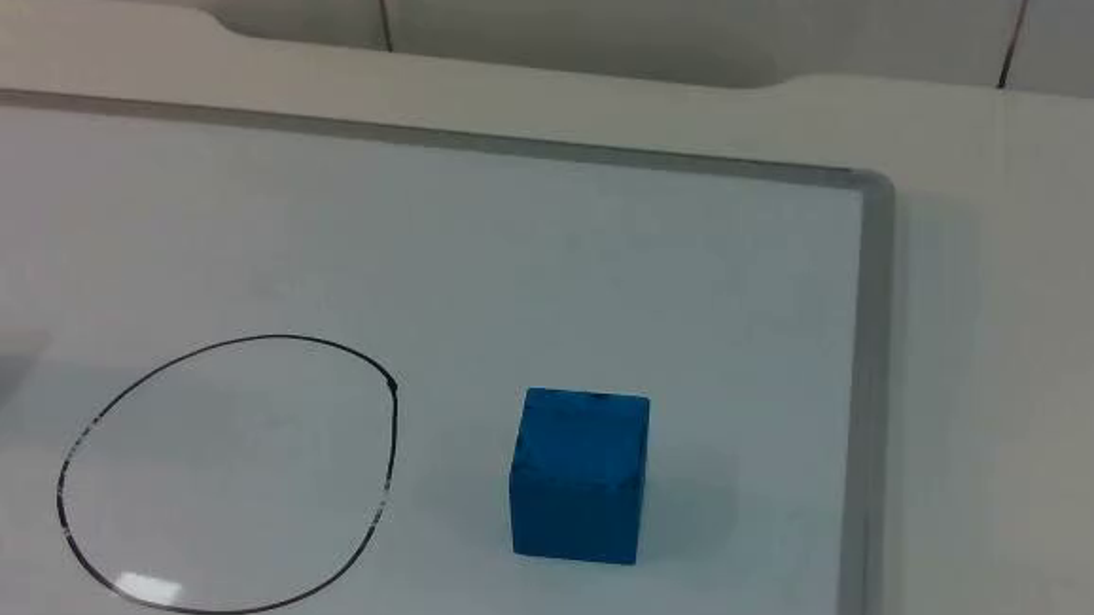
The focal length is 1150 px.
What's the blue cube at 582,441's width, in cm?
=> approximately 5.0 centimetres
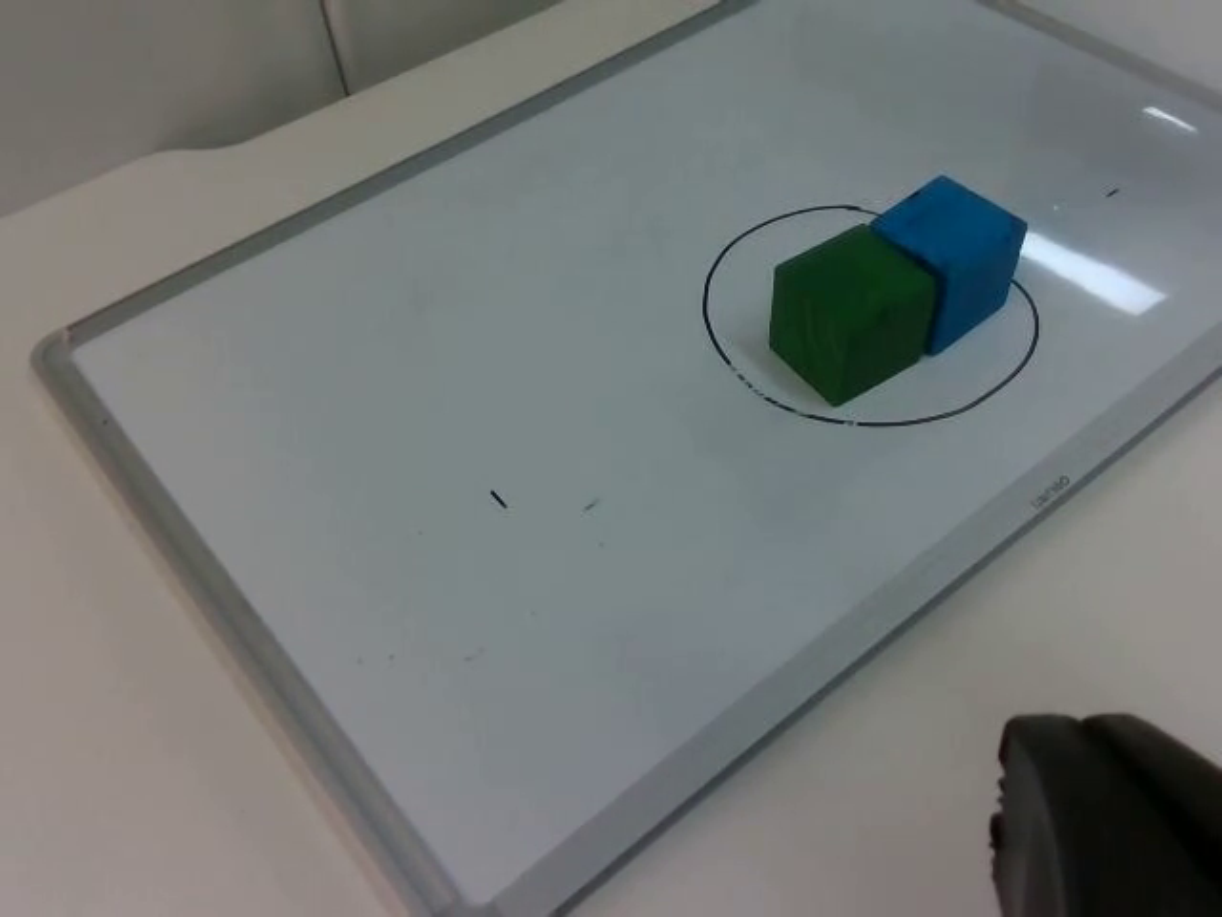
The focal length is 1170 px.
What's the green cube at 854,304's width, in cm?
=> approximately 7.4 centimetres
